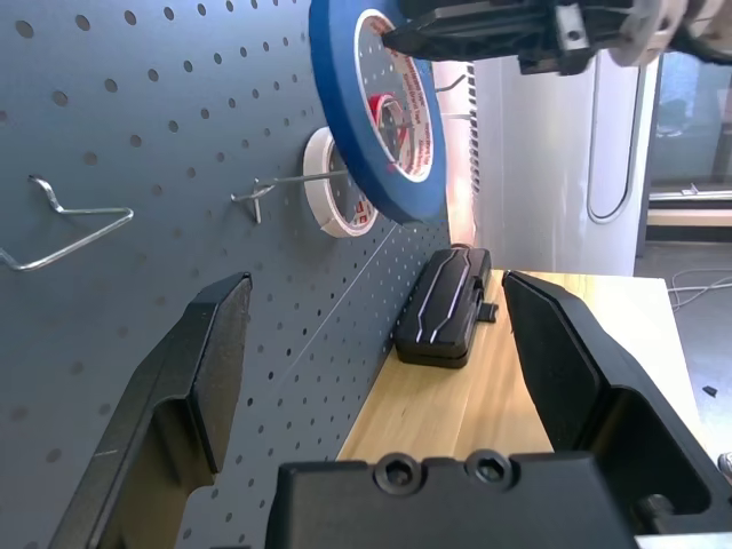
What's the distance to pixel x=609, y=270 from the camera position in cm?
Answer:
133.3 cm
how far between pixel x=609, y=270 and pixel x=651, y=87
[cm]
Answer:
49.9 cm
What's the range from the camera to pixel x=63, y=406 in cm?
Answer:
18.4 cm
